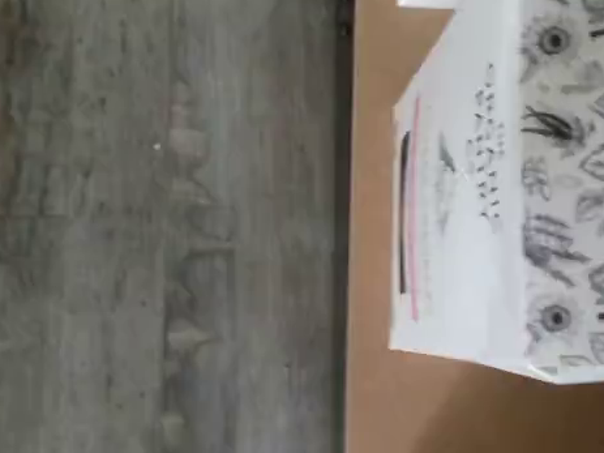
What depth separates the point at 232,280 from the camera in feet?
1.438

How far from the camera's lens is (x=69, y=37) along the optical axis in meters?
0.448

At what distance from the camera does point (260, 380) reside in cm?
43.2

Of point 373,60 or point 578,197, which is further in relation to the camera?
point 373,60

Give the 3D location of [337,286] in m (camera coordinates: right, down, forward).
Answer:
(0.020, 0.034, 0.444)

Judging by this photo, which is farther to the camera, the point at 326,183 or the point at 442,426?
the point at 326,183

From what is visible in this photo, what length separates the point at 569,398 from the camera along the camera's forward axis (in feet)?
1.219

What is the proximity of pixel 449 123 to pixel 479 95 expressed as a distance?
3.4cm

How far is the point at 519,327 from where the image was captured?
0.195 metres

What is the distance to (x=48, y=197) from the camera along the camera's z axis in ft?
1.424

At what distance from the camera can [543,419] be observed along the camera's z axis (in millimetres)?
370

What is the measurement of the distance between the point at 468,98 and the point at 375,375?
0.169 meters

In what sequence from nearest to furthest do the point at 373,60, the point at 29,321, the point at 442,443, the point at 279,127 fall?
the point at 442,443 → the point at 373,60 → the point at 29,321 → the point at 279,127

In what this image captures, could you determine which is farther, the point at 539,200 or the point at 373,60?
the point at 373,60

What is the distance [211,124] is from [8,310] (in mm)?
149

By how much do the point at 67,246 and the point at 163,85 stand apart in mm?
104

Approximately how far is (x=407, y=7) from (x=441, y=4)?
0.017 metres

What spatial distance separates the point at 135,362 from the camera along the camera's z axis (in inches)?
16.81

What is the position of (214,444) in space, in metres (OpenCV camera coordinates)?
(-0.047, 0.118, 0.426)

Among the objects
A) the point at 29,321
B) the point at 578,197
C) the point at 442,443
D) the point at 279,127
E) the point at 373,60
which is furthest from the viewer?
the point at 279,127

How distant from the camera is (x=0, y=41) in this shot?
44.4cm

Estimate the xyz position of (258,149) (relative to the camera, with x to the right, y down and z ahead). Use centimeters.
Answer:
(-2.5, -4.4, 45.0)

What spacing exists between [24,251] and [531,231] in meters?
0.312
